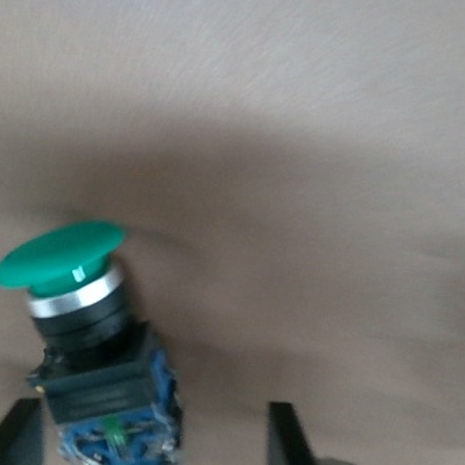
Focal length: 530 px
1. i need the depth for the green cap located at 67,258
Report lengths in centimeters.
14.8 centimeters
